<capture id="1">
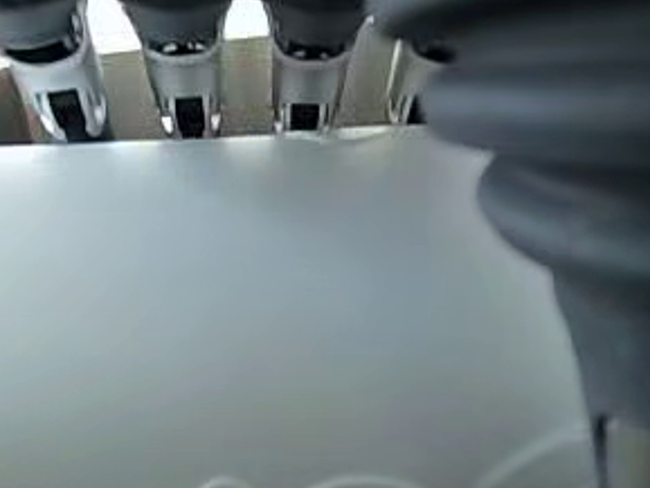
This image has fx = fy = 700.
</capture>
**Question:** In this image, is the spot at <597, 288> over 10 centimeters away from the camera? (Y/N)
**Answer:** N

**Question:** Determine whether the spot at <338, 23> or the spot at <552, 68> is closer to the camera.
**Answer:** the spot at <552, 68>

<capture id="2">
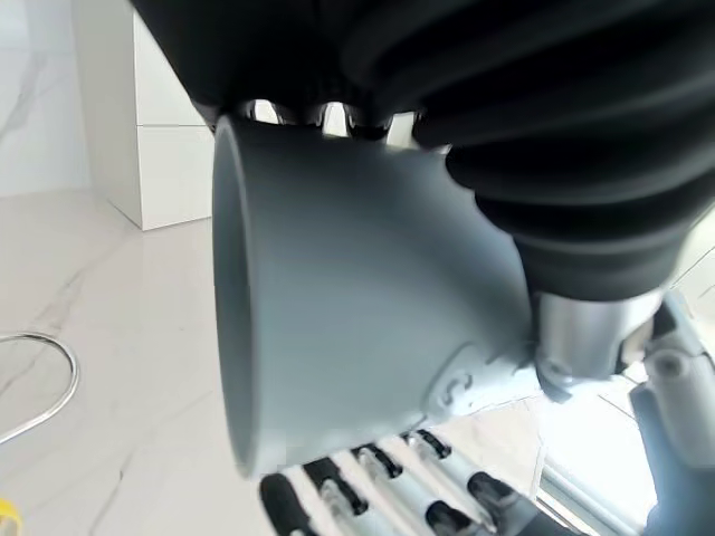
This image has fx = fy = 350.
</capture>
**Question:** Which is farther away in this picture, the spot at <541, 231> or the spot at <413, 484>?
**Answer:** the spot at <413, 484>

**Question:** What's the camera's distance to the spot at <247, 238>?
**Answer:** 7.2 centimeters

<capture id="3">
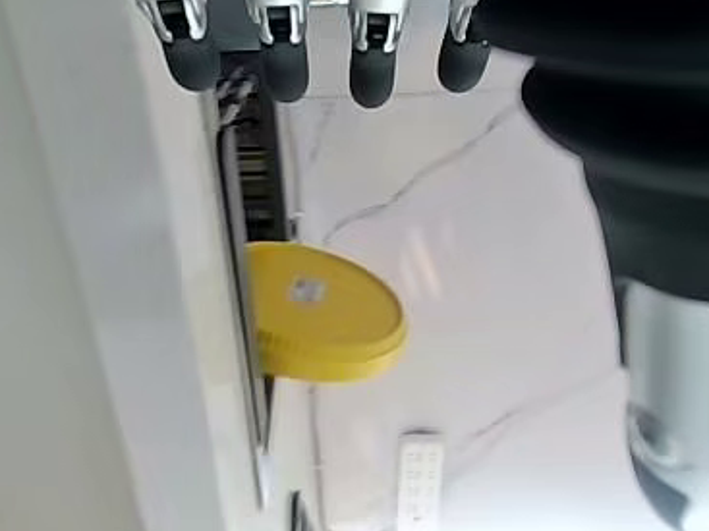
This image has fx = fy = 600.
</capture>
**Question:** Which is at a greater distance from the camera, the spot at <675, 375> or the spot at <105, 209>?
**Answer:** the spot at <105, 209>

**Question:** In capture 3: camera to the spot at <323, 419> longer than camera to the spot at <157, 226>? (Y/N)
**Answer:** Y

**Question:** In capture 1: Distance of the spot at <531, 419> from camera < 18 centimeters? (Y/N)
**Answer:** Y

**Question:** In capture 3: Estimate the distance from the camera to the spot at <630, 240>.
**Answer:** 7.1 centimeters

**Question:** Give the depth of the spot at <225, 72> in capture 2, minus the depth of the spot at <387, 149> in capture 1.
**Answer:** -2.9 centimeters

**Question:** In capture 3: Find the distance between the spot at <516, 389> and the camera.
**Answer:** 96.9 centimeters

